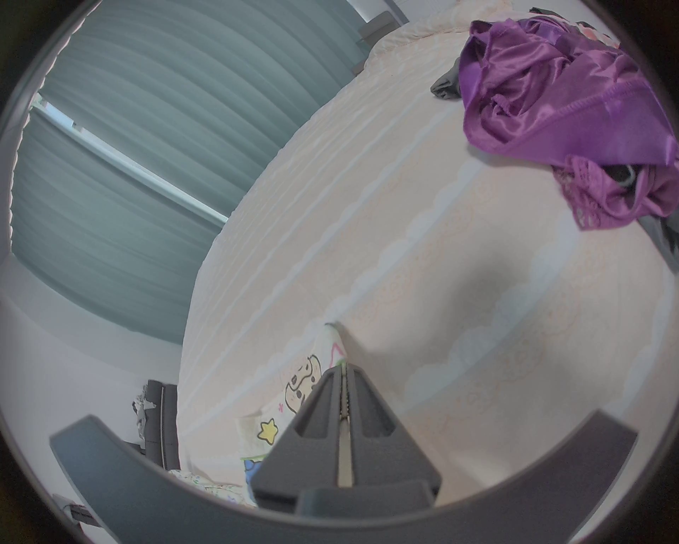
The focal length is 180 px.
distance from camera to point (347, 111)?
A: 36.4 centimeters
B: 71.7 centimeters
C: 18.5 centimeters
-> A
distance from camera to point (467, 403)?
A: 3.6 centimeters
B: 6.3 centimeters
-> B
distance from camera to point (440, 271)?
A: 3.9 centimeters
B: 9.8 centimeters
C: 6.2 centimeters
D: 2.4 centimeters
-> B
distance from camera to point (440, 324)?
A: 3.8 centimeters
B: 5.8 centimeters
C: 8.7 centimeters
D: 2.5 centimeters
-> C
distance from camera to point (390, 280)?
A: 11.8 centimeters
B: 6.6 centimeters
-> A
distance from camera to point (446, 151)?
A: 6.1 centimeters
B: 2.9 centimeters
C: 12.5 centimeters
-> C
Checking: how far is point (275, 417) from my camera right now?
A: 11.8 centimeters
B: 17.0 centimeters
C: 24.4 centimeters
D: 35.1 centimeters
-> A
